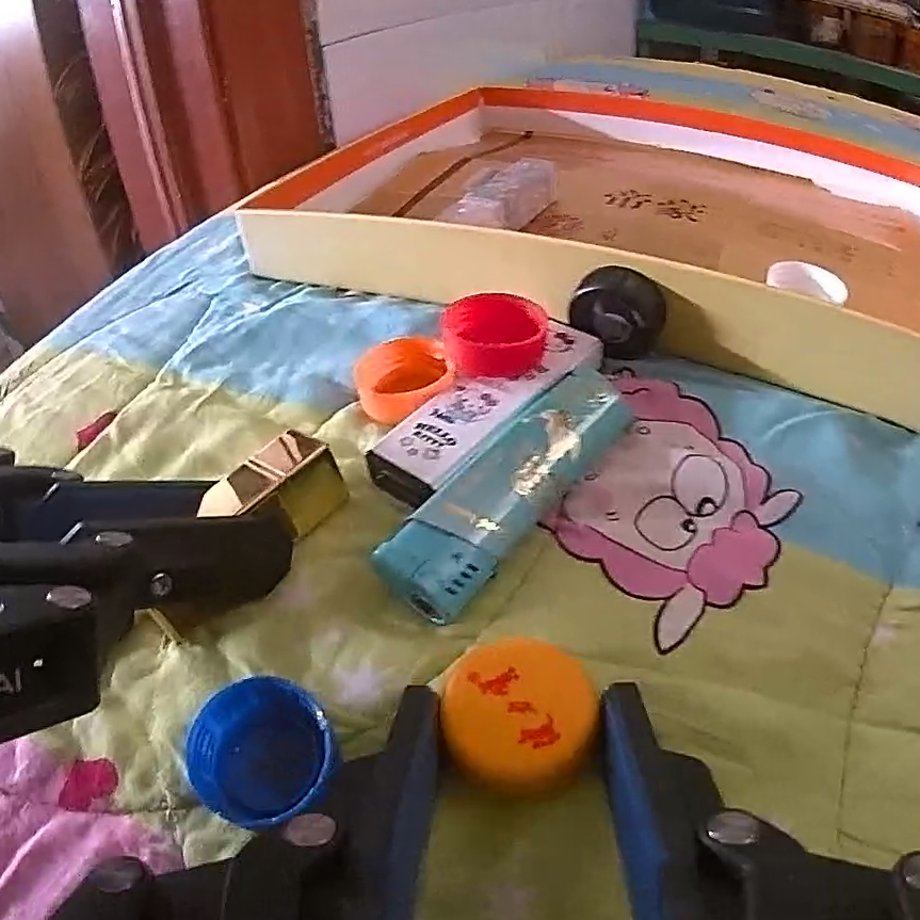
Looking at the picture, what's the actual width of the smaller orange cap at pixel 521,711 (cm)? 2.8
